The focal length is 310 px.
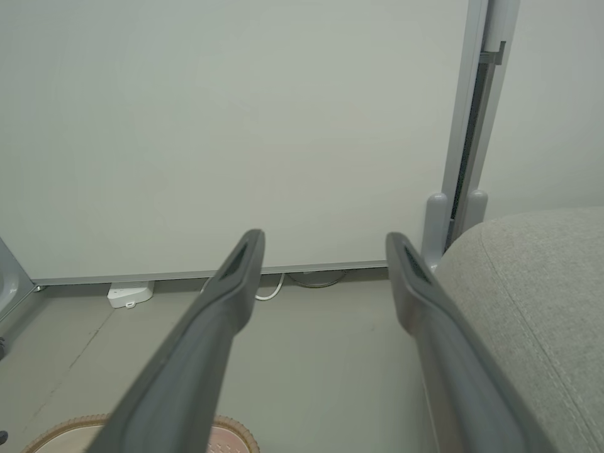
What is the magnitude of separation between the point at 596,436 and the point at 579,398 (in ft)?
0.072

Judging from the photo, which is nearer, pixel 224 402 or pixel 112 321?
pixel 224 402

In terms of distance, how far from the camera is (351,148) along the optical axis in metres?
0.542

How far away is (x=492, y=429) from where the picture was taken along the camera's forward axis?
5.0cm

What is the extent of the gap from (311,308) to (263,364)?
0.521 ft

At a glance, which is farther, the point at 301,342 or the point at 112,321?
the point at 112,321

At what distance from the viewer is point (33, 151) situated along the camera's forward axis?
22.67 inches

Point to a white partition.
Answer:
(179, 125)

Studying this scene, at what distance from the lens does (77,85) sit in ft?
1.664

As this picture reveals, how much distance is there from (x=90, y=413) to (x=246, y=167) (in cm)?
50.9

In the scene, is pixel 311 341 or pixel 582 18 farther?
pixel 311 341

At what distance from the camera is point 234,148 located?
553 mm

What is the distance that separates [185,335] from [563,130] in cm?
67.9

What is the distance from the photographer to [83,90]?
512mm

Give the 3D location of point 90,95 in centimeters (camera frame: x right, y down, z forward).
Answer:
(-34.4, -21.3, 51.6)

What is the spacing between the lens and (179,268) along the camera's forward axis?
716mm

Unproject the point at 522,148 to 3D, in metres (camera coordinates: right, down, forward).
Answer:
(0.403, -0.143, 0.523)

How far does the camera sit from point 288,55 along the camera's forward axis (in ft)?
1.532
